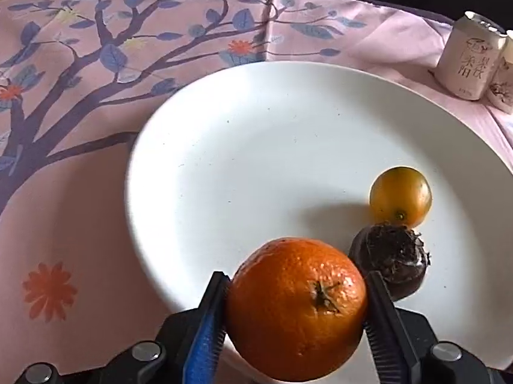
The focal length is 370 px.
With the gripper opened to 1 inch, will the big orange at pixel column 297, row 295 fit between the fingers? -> No
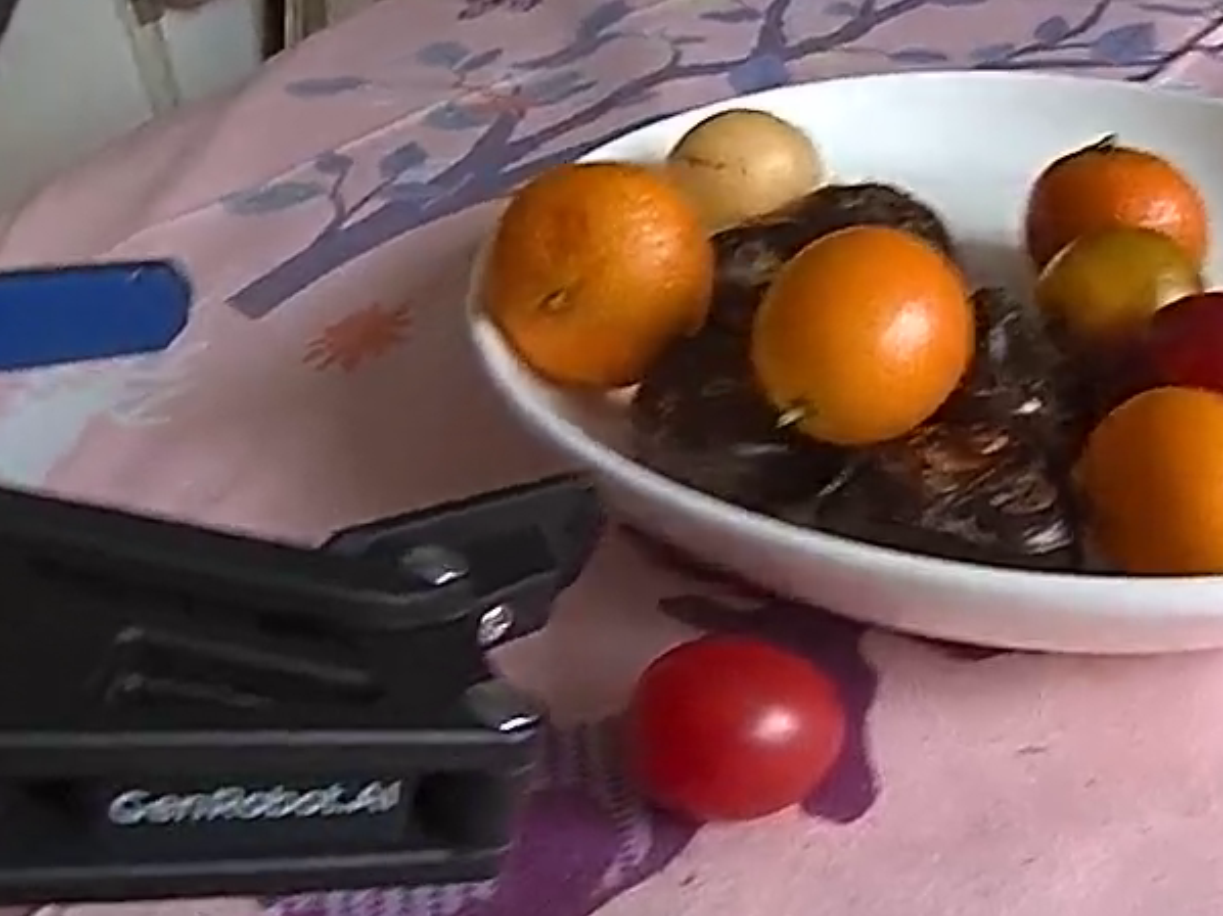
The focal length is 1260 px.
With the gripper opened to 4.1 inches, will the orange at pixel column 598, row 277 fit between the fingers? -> Yes
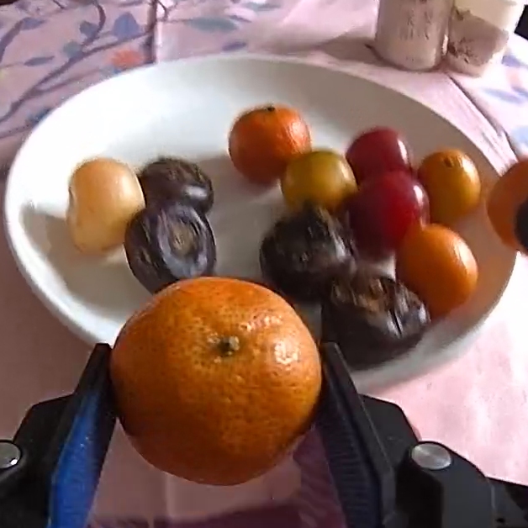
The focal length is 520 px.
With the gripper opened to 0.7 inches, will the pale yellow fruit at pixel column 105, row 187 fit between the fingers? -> No
